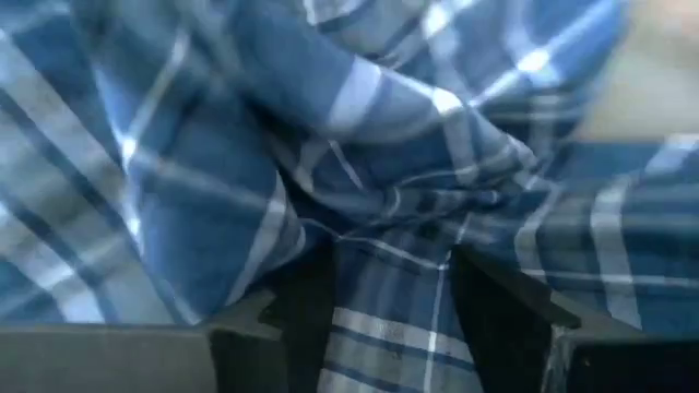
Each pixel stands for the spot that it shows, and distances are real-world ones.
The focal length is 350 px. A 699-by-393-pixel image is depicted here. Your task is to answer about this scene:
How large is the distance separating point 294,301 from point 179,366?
0.036 m

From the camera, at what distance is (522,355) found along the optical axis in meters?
0.067

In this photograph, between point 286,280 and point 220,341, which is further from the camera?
point 286,280

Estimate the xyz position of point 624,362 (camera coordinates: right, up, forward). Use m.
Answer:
(0.034, -0.021, 0.044)

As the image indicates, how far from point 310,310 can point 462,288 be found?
43mm

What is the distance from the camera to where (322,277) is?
0.086m

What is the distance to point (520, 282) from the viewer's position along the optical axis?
0.254ft

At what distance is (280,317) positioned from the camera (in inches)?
2.51

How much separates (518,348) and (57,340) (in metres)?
0.072

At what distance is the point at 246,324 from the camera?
0.198 ft

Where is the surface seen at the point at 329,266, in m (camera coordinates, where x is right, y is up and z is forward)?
(-0.006, -0.017, 0.092)

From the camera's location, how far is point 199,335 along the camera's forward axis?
35mm

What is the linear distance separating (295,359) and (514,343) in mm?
43

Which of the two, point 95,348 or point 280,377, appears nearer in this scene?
point 95,348

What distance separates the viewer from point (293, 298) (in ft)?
0.235

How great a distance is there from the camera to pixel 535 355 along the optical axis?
0.063m
